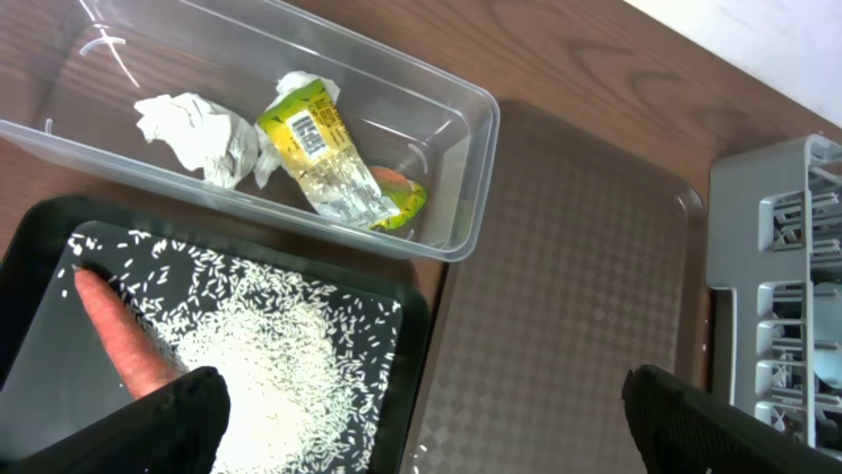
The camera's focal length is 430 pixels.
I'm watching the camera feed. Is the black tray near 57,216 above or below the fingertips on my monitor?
above

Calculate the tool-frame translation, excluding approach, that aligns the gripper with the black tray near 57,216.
0.254 m to the left / 0.043 m down

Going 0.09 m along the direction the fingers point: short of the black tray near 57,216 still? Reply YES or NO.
YES

